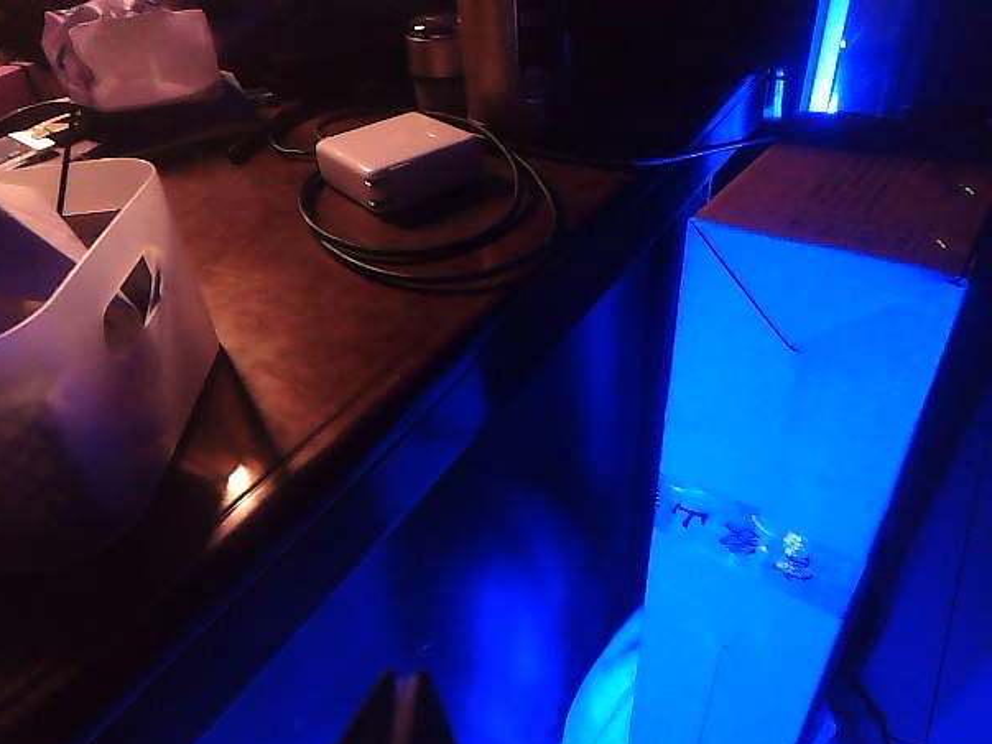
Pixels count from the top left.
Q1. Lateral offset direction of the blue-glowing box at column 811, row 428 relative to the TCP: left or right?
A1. right

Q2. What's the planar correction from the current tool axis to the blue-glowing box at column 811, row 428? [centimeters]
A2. right by 16.8 cm / down by 12.4 cm

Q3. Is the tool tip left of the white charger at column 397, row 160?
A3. no

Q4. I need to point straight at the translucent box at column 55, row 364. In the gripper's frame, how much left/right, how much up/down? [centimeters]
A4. left by 11.4 cm / down by 2.4 cm

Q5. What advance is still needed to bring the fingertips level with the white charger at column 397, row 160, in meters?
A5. 0.384 m

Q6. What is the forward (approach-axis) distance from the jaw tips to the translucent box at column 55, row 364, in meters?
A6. 0.124 m

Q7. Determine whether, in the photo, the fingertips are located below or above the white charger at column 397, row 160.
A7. below

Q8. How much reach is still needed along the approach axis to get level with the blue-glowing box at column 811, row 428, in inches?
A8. 9.6 in

